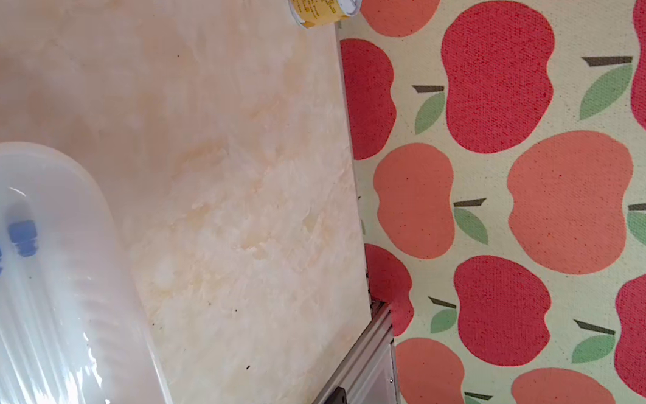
**Question:** Given the spot at pixel (270, 387) and the spot at pixel (514, 176), return the one farther from the camera.
**Answer:** The spot at pixel (514, 176).

**Question:** Given the spot at pixel (333, 80) and the spot at pixel (204, 26), return the one farther from the camera.
**Answer:** The spot at pixel (333, 80).

**Question:** Given the spot at pixel (201, 109) and the spot at pixel (292, 374), return the one farther from the camera.
**Answer:** The spot at pixel (292, 374).

**Question:** is the camera less than 210 mm away from the spot at pixel (269, 172)
**Answer:** No.

